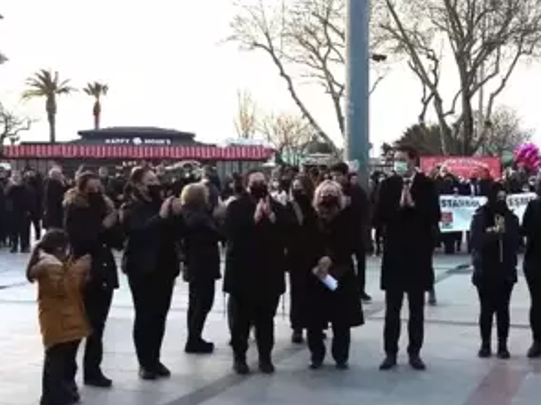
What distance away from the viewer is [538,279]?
8.32m

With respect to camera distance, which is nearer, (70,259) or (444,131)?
(70,259)

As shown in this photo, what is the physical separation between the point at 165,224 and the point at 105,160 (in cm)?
4763

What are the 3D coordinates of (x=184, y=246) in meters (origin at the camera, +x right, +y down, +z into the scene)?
(-0.79, 0.41, 9.06)

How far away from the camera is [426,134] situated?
5513 cm

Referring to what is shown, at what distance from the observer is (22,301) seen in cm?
1303

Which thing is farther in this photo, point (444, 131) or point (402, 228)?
point (444, 131)

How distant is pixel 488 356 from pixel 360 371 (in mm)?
1305

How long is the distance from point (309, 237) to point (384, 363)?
1290mm

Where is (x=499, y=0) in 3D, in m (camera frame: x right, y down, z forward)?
(9.78, -8.65, 40.21)

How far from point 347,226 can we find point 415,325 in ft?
3.52

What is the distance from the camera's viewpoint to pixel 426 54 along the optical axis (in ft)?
140

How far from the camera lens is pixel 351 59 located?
14588 millimetres

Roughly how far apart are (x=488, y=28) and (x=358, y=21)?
28028 mm

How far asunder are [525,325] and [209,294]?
3.85 m

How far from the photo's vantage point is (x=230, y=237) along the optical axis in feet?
26.6

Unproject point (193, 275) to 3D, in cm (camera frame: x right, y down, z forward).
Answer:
(-70, 68, 894)

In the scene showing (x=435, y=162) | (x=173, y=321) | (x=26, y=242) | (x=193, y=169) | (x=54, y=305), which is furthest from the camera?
(x=435, y=162)

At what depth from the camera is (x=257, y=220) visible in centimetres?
810

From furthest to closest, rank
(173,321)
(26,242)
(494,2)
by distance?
(494,2) > (26,242) > (173,321)

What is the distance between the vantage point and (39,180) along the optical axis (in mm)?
22794

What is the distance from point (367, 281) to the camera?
49.5 feet

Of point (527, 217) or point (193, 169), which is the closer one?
point (527, 217)
